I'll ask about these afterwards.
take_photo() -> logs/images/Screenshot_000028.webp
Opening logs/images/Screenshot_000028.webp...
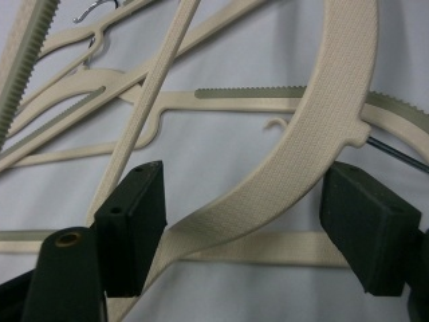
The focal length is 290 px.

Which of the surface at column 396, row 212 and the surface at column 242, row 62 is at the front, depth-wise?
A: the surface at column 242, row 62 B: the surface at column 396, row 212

B

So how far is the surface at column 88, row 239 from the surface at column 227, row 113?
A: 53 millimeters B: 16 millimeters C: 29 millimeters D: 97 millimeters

D

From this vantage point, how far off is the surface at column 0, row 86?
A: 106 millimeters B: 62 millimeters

A

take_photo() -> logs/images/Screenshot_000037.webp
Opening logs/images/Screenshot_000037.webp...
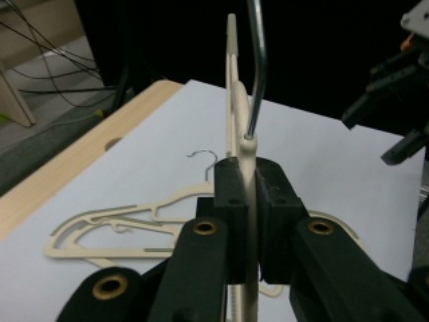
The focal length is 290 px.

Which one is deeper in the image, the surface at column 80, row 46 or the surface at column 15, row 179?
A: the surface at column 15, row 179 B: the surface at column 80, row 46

B

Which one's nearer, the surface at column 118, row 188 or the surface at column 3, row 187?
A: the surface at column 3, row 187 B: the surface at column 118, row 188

B

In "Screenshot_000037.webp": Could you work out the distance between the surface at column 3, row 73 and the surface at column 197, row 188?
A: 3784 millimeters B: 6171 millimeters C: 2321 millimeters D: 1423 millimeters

D

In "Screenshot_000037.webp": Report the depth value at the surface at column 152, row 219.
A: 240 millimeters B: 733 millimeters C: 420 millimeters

C

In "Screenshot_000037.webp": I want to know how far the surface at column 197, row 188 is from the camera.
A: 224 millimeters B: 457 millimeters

B

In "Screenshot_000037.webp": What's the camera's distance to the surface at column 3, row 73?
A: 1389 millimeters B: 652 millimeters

A

